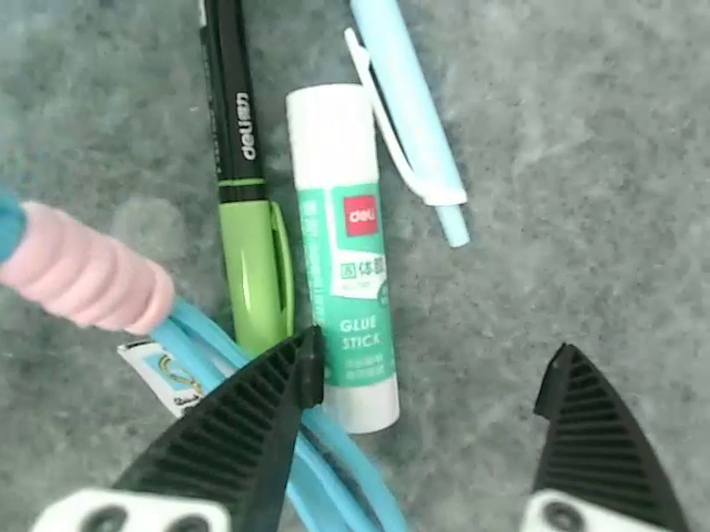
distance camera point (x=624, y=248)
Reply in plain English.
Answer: Point (x=624, y=248) appears at a camera distance of 0.138 metres.
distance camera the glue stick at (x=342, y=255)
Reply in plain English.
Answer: The glue stick at (x=342, y=255) appears at a camera distance of 0.122 metres.
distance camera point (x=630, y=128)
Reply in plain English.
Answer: Point (x=630, y=128) appears at a camera distance of 0.134 metres.
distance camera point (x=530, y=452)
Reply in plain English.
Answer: Point (x=530, y=452) appears at a camera distance of 0.143 metres.
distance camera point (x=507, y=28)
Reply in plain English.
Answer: Point (x=507, y=28) appears at a camera distance of 0.130 metres.
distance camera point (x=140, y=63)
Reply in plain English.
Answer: Point (x=140, y=63) appears at a camera distance of 0.127 metres.
